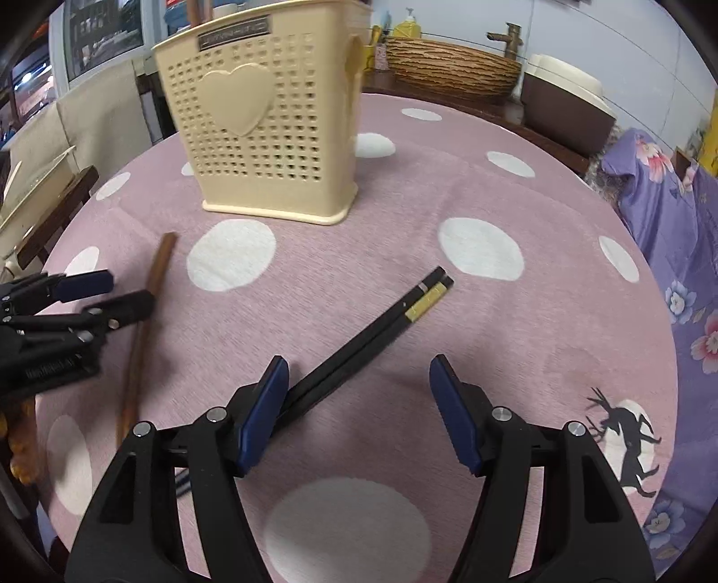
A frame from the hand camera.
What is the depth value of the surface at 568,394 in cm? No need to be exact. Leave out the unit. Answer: 12
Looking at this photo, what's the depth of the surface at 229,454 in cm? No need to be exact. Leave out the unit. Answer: 6
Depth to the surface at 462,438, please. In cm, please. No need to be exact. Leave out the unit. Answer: 7
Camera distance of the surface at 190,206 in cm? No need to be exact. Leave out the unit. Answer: 21
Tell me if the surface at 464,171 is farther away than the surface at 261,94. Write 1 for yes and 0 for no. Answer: 1
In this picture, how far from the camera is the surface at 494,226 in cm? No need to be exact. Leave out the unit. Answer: 20
